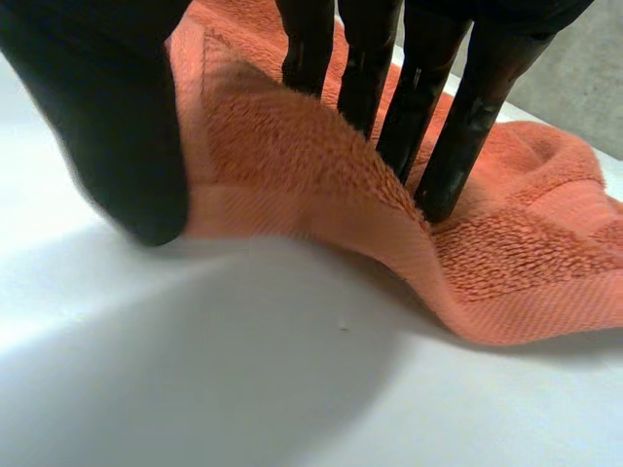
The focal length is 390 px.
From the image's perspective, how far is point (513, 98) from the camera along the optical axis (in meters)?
0.606

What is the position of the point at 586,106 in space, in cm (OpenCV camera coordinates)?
(40.4, -18.0, 55.0)

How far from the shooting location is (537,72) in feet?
1.895

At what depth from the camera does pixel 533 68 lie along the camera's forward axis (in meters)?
0.579

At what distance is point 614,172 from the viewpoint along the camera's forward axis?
456 mm

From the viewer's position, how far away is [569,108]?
563 mm

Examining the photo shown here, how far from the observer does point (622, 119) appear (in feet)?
1.734

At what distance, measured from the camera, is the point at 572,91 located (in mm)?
556

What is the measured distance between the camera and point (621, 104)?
0.526 metres

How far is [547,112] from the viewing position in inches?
22.91

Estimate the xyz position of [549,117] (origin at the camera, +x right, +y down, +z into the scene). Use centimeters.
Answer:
(37.0, -17.3, 58.2)
